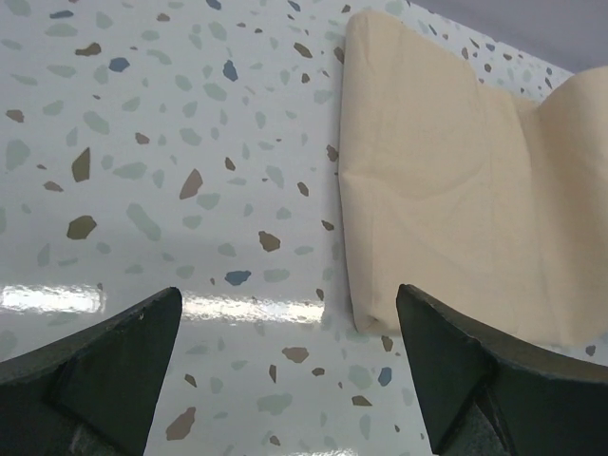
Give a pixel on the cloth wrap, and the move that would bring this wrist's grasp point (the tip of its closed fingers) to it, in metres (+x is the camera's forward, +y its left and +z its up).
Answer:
[446,180], offset (0.200, -0.137, 0.072)

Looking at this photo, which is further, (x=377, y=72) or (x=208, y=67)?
(x=377, y=72)

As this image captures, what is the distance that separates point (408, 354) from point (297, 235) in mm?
181

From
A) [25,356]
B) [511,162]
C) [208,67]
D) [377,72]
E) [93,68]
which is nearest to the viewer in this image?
[25,356]

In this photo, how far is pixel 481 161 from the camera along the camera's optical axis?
1.269ft

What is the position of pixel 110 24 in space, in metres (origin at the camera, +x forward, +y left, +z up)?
(0.292, 0.159, 0.165)

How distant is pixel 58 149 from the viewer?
0.824ft

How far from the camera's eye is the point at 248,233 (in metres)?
0.29

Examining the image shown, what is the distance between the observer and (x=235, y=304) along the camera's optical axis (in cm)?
26.9

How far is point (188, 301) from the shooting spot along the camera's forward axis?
0.26 m

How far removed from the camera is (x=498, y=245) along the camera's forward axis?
38.9cm

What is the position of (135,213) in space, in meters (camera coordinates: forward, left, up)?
(0.259, 0.123, 0.013)

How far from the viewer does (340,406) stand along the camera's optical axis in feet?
0.91

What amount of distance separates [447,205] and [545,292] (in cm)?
16.7

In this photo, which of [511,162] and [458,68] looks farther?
[511,162]

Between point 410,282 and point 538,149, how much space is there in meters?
0.30

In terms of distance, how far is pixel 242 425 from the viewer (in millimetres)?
248

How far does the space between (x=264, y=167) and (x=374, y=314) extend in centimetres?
14.8
